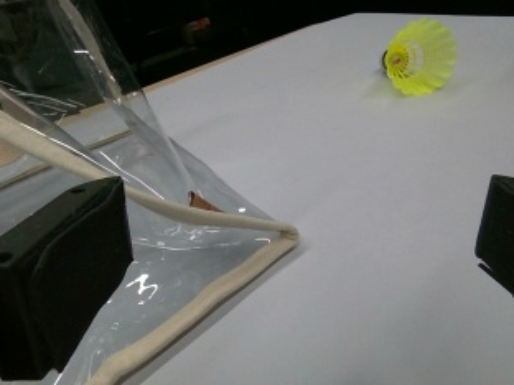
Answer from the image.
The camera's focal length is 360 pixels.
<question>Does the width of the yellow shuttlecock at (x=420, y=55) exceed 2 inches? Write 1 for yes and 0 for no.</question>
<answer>1</answer>
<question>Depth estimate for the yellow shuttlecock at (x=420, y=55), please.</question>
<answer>roughly 33.1 centimeters</answer>
